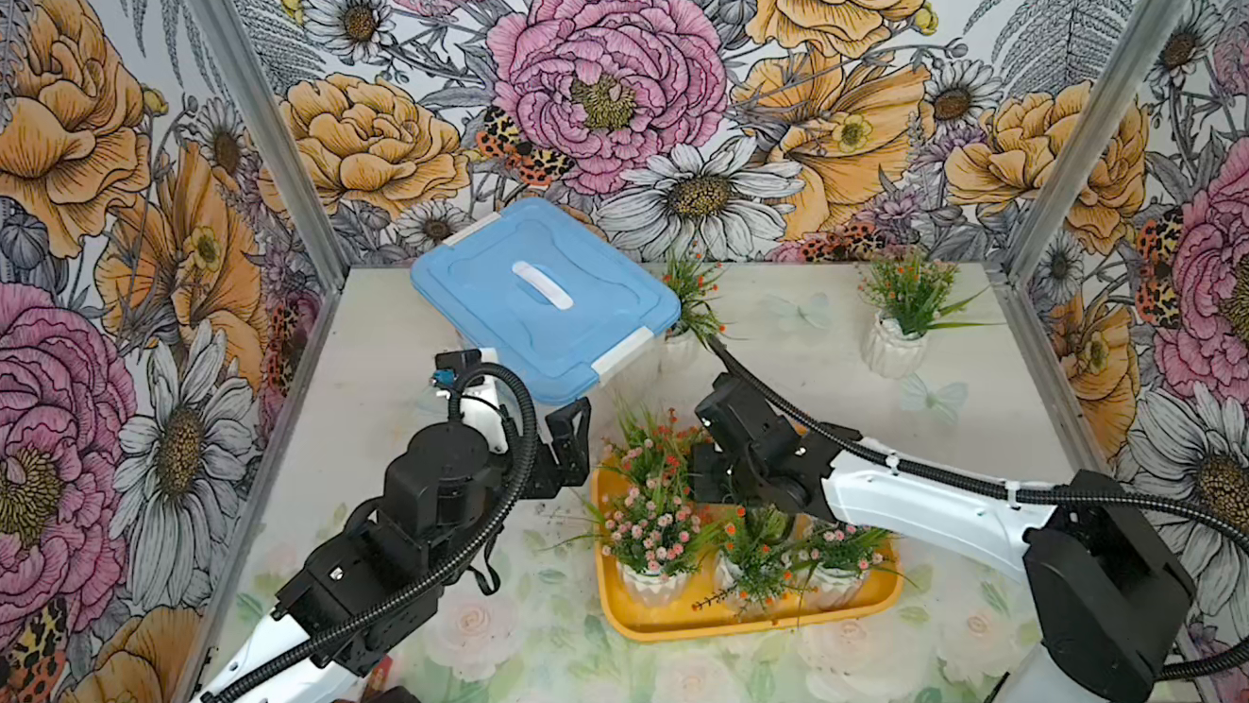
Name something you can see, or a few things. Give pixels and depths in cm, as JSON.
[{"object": "green grass potted plant", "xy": [908, 289], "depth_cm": 104.8}]
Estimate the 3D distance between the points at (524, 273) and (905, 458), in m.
0.586
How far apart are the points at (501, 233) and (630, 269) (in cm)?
20.5
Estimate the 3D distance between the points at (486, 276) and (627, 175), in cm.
31.0
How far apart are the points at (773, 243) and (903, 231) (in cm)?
22.4
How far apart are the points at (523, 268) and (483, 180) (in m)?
0.245
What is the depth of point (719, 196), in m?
1.182
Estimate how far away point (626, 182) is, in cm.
115.8
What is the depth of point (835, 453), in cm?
62.9
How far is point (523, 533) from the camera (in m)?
0.933
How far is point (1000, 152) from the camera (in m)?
1.110
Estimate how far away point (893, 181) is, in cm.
115.5
